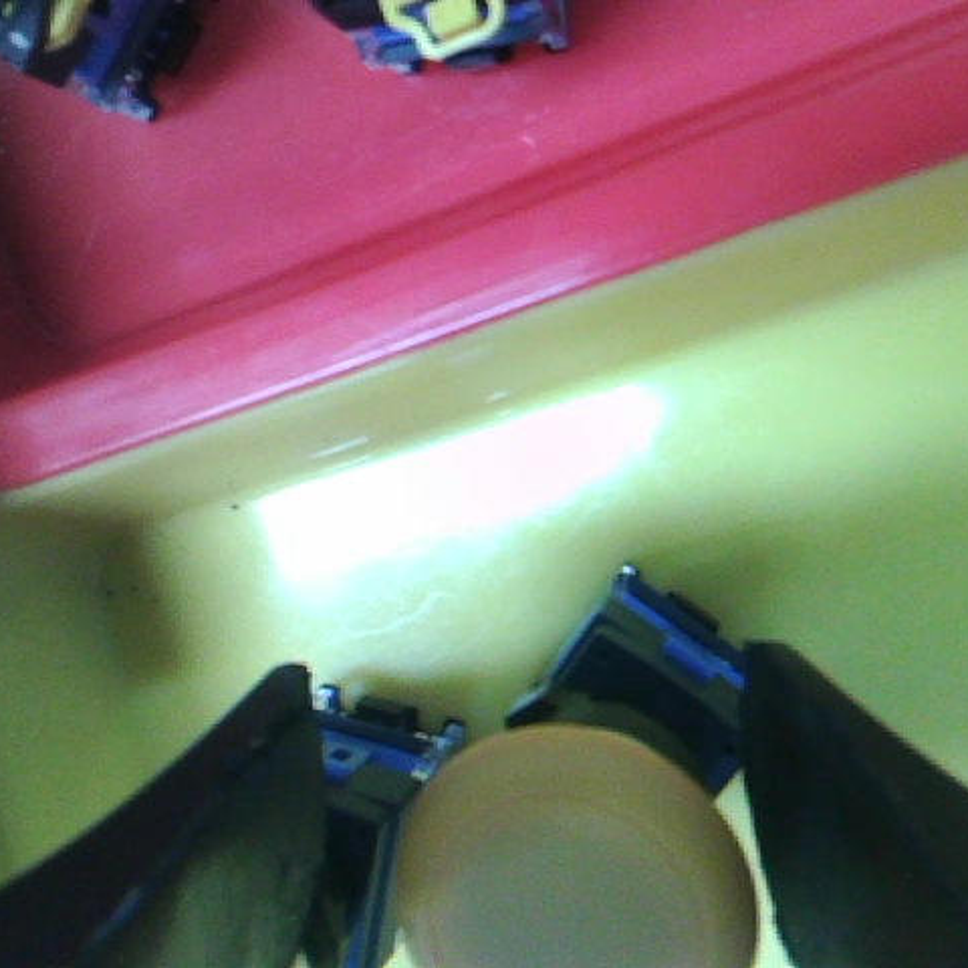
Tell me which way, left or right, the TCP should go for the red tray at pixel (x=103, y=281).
left

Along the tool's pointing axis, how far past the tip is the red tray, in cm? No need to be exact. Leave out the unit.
9

